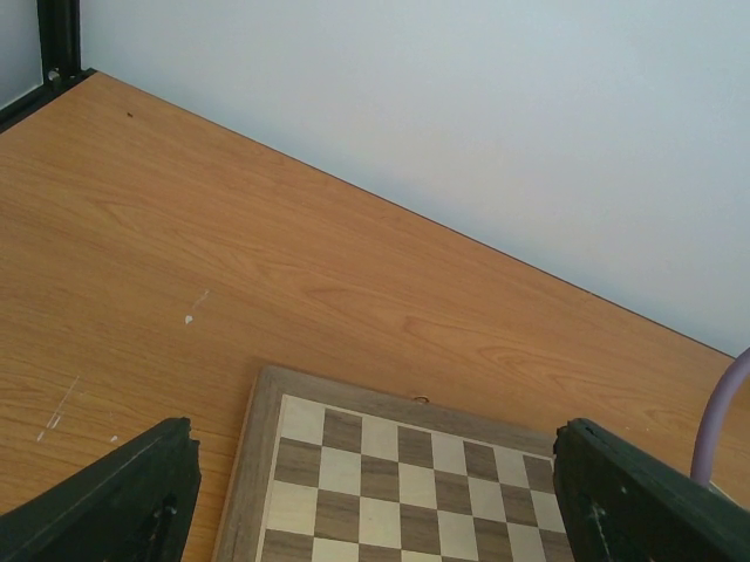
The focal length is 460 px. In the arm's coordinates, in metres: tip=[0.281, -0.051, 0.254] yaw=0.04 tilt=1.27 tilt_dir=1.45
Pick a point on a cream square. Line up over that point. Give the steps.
Cream square: at (293, 508)
Going straight down, the gripper lands: below the image
Error right in the image ≈ 0.045 m
Error up in the image ≈ 0.062 m
Image right, in the arm's axes = (cos(yaw), sin(yaw)) = (cos(0.04), sin(0.04)) = (0.999, 0.040)
Image up, in the arm's axes = (-sin(yaw), cos(yaw)) = (-0.040, 0.999)
Move = error right × image right + error up × image up = 0.045 × (0.999, 0.040) + 0.062 × (-0.040, 0.999) = (0.042, 0.064) m
Target = tip + move = (0.281, -0.051) + (0.042, 0.064) = (0.323, 0.013) m
Length of the move = √(0.042² + 0.064²) = 0.077 m
Lined up already (within 0.02 m)? 0.077 ≥ 0.02, so no
